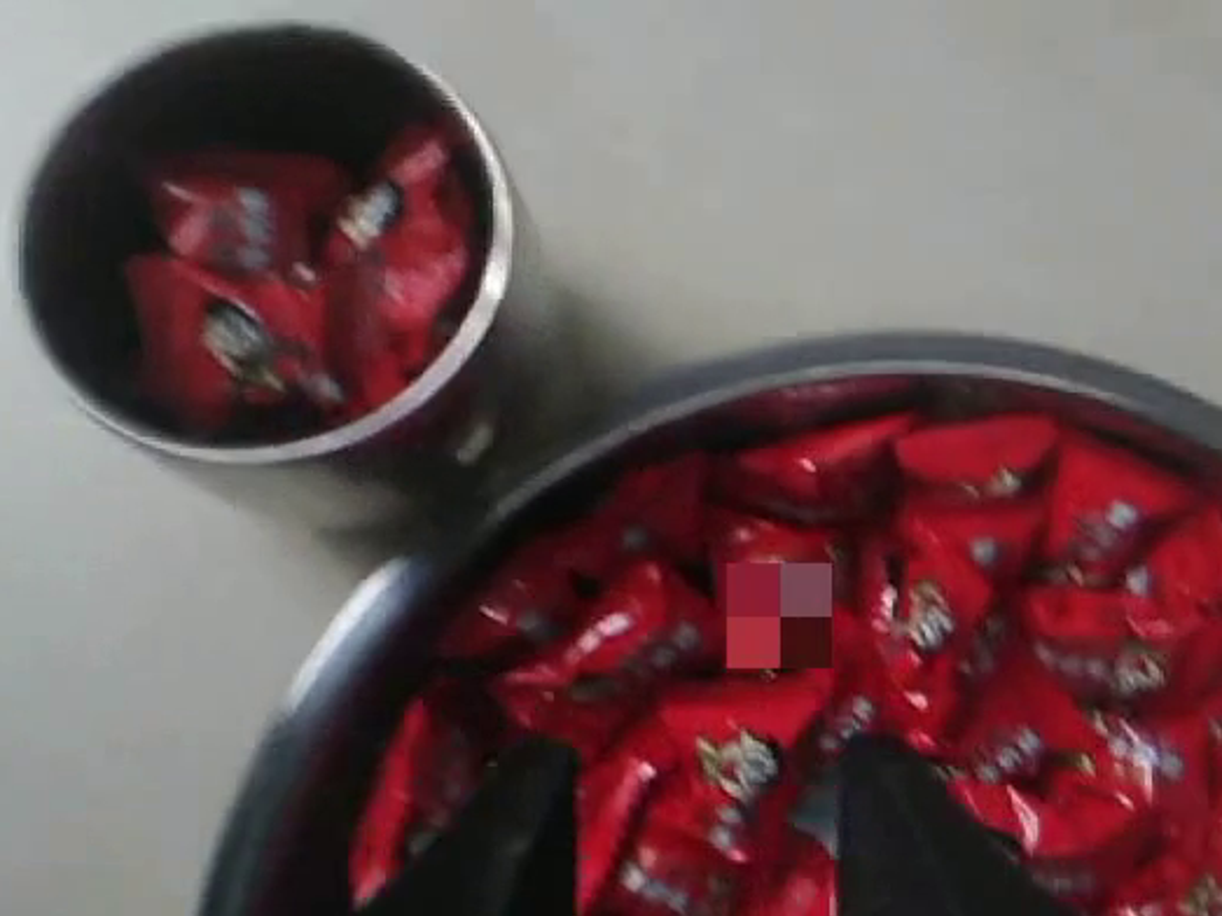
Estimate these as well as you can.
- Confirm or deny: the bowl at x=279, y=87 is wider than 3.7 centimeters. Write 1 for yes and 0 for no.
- 1
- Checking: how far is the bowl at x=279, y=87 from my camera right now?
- It's 17.4 centimeters away.
